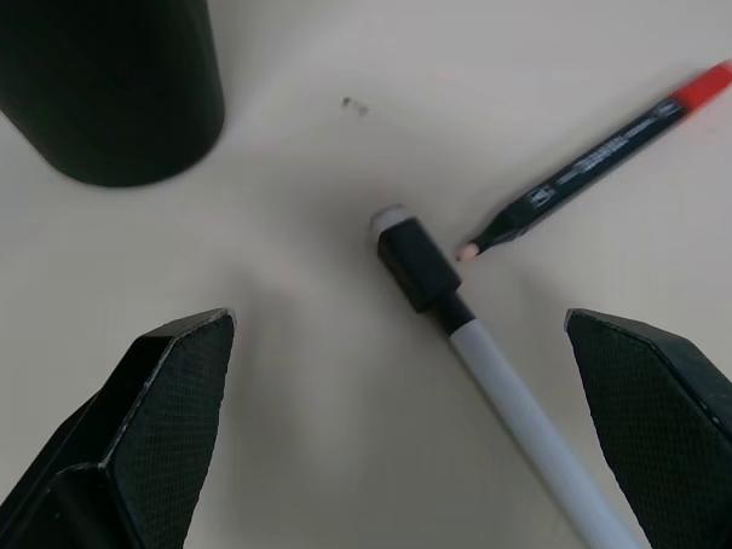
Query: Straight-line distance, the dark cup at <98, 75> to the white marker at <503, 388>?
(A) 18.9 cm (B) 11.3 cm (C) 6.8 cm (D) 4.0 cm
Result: B
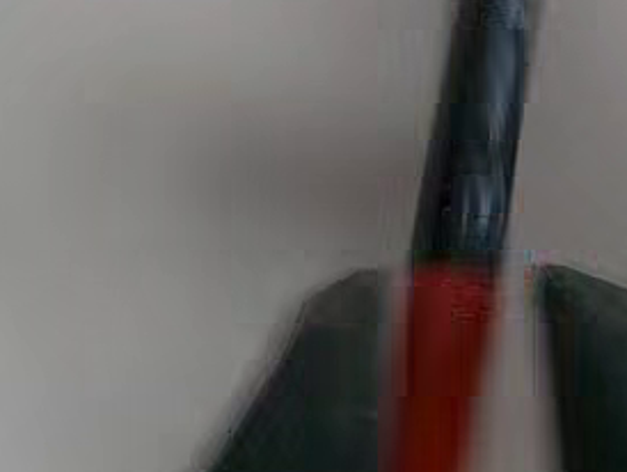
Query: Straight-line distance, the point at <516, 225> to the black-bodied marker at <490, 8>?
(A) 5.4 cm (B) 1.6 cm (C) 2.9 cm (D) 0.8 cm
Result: C
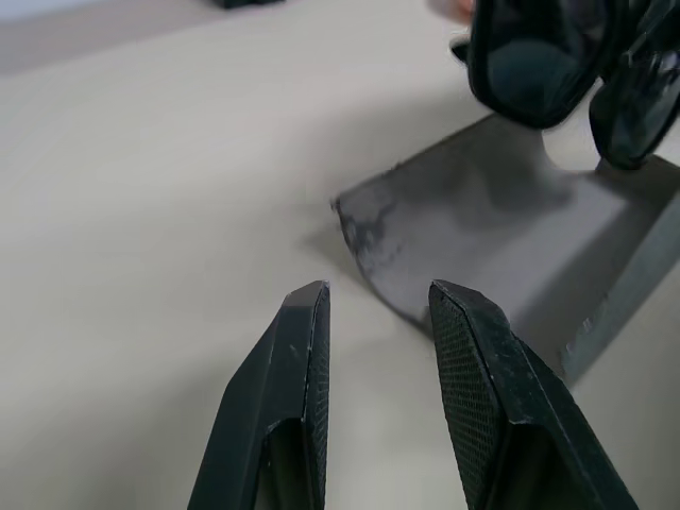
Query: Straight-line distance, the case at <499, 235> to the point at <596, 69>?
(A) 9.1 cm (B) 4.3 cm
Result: A
